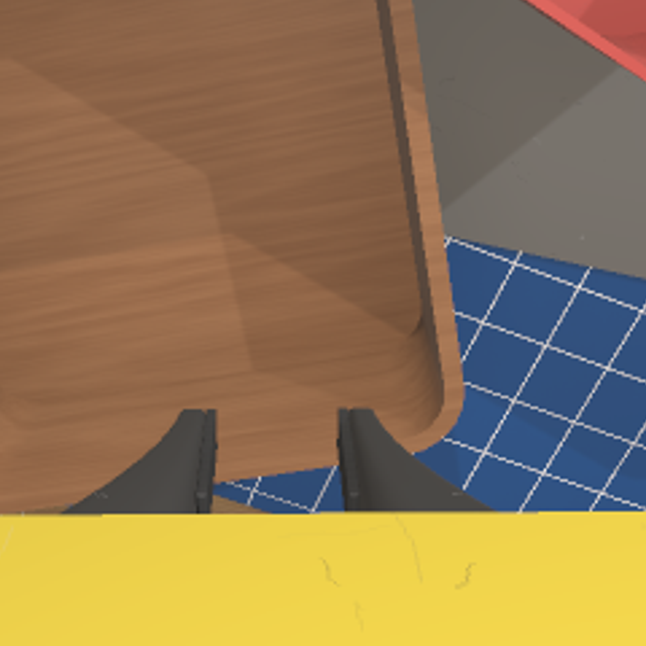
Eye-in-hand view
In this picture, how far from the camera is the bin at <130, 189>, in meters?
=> 0.293 m
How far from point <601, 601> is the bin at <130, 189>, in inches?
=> 9.3 in
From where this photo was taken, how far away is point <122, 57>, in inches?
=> 10.8 in
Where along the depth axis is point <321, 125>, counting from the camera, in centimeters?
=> 28.5 cm
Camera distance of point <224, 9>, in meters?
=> 0.267 m
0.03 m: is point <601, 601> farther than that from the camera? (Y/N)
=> Y
